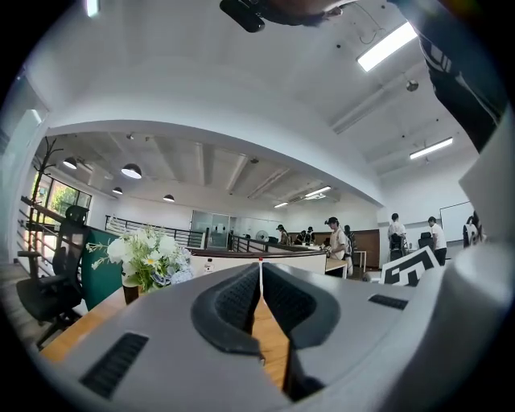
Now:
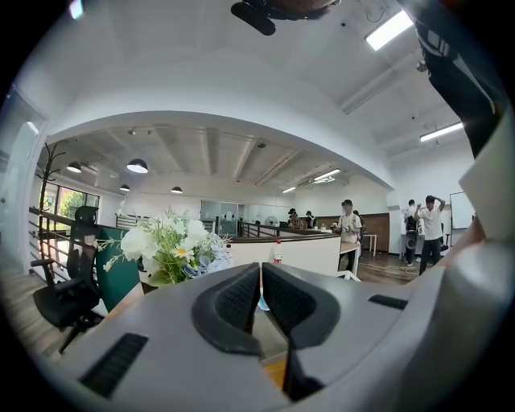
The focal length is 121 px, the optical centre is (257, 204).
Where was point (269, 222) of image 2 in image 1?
[259, 236]
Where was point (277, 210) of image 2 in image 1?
[268, 224]
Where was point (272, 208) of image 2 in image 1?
[264, 222]
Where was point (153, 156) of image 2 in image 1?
[148, 162]
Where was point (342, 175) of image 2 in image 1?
[333, 192]
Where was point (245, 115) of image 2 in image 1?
[237, 133]
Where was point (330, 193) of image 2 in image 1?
[321, 209]
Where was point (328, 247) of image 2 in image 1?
[316, 263]
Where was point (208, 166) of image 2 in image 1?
[202, 176]
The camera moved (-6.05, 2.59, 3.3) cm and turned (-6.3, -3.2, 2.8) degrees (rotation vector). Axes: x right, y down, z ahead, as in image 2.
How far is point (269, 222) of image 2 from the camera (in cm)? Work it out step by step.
Same point in image 1: (259, 236)
Lens distortion: small
Without the rotation = (259, 236) rotated by (6.3, 3.2, -2.8) degrees = (267, 222)
Shift in x = 267 - 269 = -2 px, too small to triangulate
Estimated depth: about 584.0 cm
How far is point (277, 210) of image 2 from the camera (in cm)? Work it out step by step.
Same point in image 1: (268, 224)
Lens distortion: small
Without the rotation = (268, 224) rotated by (6.3, 3.2, -2.8) degrees = (275, 210)
Shift in x = 275 - 277 = -2 px, too small to triangulate
Estimated depth: about 601.4 cm
